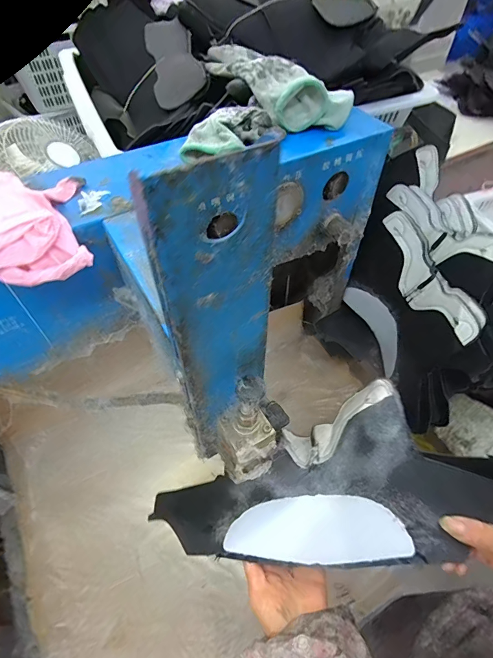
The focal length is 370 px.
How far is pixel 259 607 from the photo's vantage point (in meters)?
0.361

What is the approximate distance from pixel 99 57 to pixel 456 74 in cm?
142.8

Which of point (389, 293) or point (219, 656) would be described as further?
point (389, 293)

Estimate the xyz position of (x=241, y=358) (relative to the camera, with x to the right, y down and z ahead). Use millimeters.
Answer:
(-4, 20, 245)

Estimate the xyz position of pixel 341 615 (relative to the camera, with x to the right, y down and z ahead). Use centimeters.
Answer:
(9.2, 27.9, 35.6)

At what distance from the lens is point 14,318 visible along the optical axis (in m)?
0.360

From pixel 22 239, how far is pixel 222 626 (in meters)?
0.546

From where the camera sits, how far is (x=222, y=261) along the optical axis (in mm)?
174

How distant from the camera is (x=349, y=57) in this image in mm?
488

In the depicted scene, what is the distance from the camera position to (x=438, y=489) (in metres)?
0.358

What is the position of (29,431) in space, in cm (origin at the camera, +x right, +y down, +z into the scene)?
(-37.8, 17.8, 63.7)

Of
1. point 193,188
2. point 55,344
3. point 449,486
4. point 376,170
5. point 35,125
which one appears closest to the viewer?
point 193,188

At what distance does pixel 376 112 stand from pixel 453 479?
546mm

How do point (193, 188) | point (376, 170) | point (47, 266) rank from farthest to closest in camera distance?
point (376, 170)
point (47, 266)
point (193, 188)

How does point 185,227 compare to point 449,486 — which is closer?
point 185,227

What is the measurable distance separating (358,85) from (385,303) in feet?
1.070

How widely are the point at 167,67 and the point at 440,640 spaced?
0.888 metres

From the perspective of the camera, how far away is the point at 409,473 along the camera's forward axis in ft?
1.219

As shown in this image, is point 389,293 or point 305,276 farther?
point 305,276

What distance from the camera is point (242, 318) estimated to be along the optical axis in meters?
0.217

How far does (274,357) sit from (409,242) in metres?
0.332

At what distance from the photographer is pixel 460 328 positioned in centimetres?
49.8

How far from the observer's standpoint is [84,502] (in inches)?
23.66
